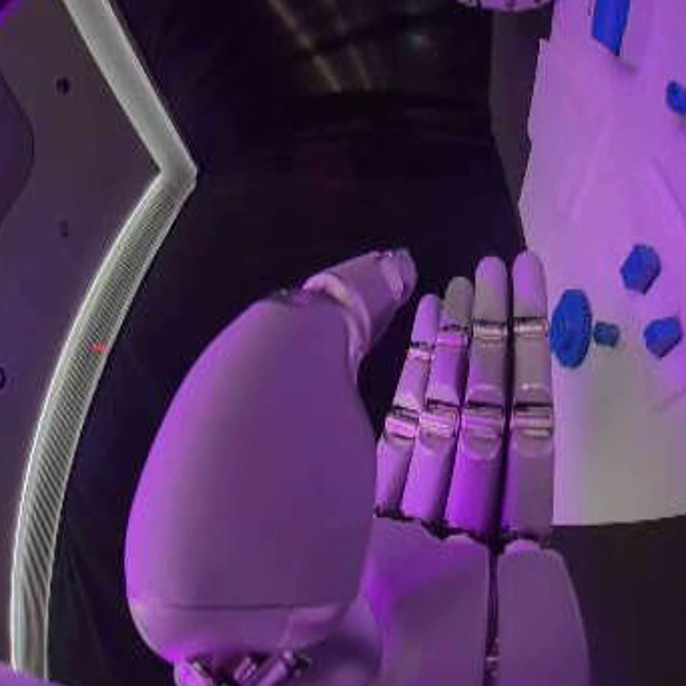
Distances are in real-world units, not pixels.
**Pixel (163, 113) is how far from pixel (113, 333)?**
1.20 meters

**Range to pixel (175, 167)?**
1.48 meters

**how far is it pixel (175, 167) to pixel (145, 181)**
0.23 meters

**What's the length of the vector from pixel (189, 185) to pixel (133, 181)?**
0.39 meters

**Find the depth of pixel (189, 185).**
1.58 meters

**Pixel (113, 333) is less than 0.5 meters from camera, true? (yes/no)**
No

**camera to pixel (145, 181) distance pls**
1.34 meters

